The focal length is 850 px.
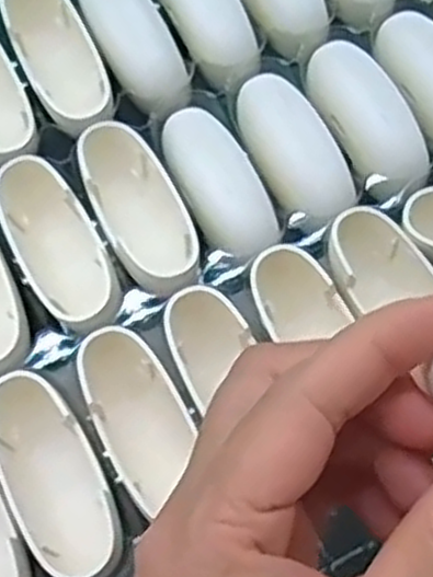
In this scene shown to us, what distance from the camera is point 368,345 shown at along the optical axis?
0.17 m

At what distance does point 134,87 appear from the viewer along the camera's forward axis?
32.9cm

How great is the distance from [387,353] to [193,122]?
6.71 inches

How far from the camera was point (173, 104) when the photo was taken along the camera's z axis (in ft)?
1.08

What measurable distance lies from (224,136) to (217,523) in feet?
0.61

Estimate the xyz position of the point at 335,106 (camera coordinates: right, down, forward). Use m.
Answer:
(0.045, -0.067, 0.316)

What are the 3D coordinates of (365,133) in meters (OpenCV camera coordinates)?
(0.054, -0.056, 0.305)

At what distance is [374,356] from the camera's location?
0.551 ft

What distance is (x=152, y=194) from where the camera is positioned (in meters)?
0.32

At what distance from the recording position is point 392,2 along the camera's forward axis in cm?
34.3

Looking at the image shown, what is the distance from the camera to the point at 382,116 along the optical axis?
0.31 metres

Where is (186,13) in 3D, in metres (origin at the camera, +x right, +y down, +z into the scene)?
(-0.011, -0.106, 0.337)

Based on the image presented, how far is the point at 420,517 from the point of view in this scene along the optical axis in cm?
16.7

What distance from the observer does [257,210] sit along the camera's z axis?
0.30m

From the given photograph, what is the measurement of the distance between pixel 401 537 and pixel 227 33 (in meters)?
0.23
